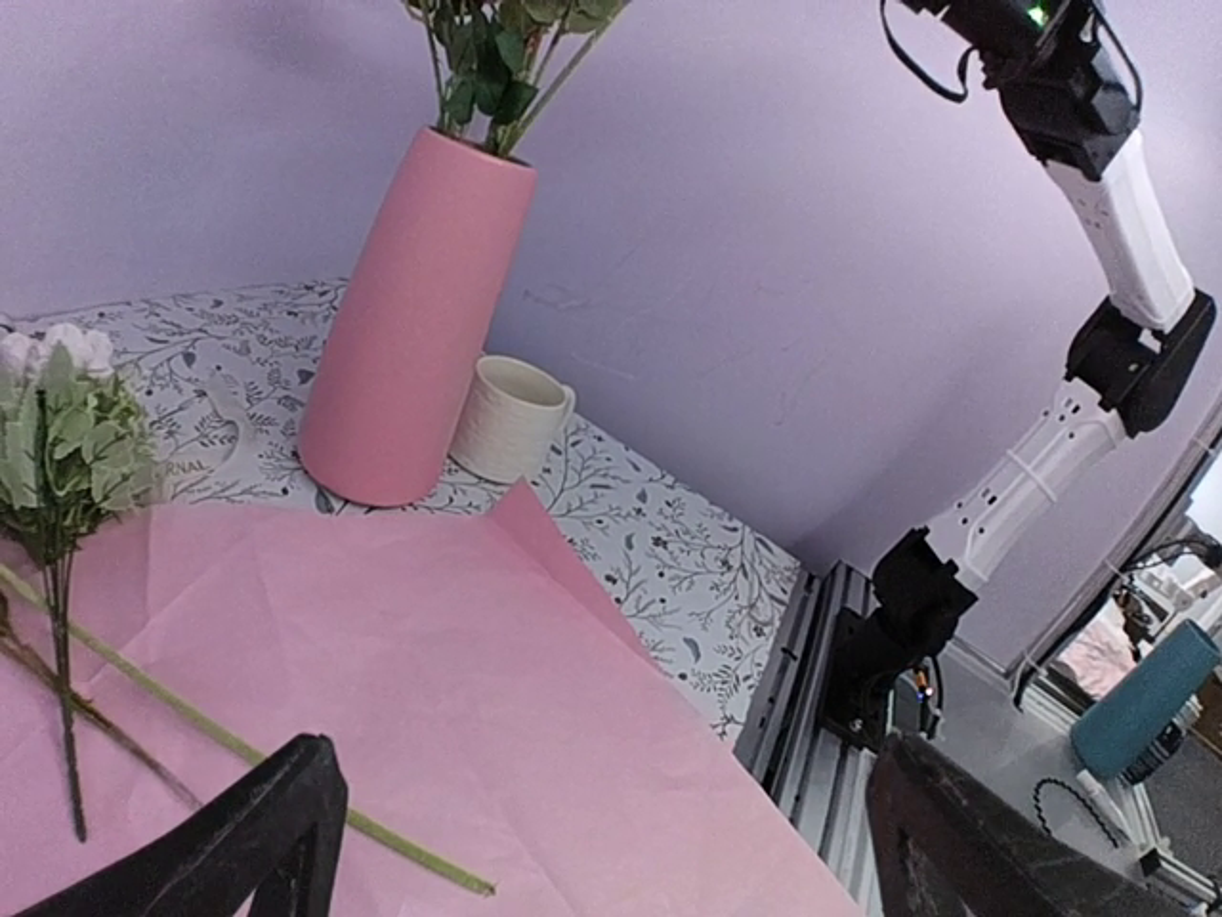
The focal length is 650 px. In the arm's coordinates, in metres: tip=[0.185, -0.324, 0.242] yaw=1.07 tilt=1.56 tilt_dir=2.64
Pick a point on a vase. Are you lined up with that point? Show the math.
Vase: at (430, 276)
Where the gripper would land if lowered vertically: below the picture
Gap right in the picture ≈ -0.108 m
Gap up in the picture ≈ 0.342 m
Picture right, in the arm's axes = (cos(yaw), sin(yaw)) = (cos(1.07), sin(1.07)) = (0.480, 0.877)
Picture up, in the arm's axes = (-sin(yaw), cos(yaw)) = (-0.877, 0.480)
Move = gap right · picture right + gap up · picture up = -0.108 · (0.480, 0.877) + 0.342 · (-0.877, 0.480) = (-0.352, 0.069) m
Target = tip + move = (0.185, -0.324) + (-0.352, 0.069) = (-0.167, -0.255) m
Distance to move = √((-0.352)² + 0.069²) = 0.359 m
Lined up (within 0.02 m)? 0.359 ≥ 0.02, so no
